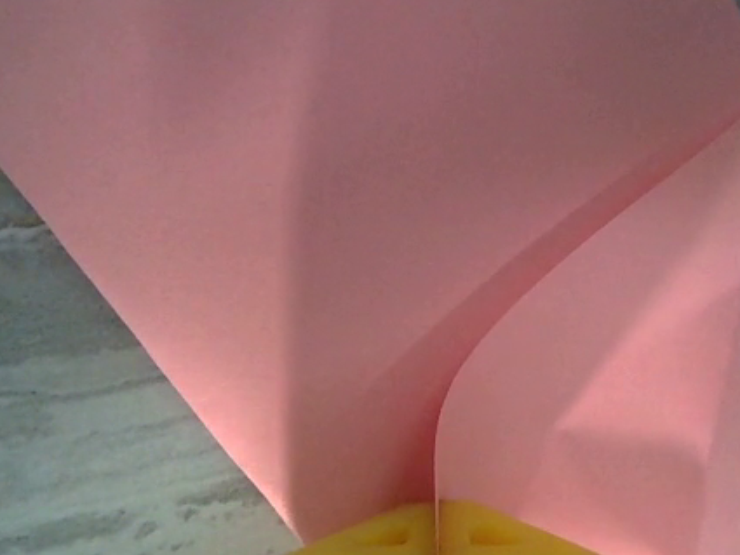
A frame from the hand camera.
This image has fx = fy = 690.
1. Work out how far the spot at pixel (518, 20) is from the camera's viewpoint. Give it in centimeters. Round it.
Around 9 cm
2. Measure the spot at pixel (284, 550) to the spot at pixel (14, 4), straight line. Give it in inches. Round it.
Around 3 in
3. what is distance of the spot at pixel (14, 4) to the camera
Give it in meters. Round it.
Around 0.08 m
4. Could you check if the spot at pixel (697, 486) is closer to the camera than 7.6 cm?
No
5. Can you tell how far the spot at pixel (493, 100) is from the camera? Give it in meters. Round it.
Around 0.09 m
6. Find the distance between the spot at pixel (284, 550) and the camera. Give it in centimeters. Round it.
Around 9 cm
